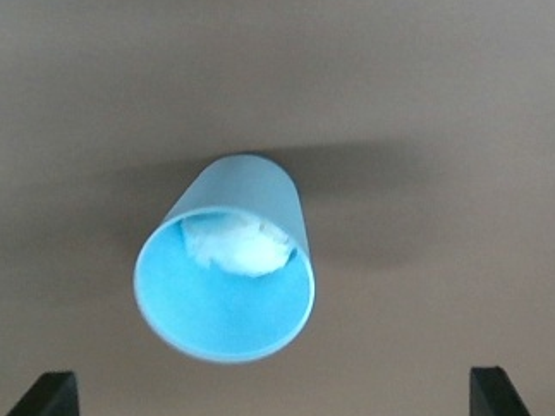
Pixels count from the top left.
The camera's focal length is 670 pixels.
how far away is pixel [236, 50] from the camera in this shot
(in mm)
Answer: 331 mm
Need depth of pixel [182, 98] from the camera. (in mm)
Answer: 345 mm
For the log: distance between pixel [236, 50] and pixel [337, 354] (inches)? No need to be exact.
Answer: 8 in
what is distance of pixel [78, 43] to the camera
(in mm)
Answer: 336 mm
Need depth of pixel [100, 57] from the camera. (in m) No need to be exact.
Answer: 0.34 m
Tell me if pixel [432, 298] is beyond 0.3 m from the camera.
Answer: yes
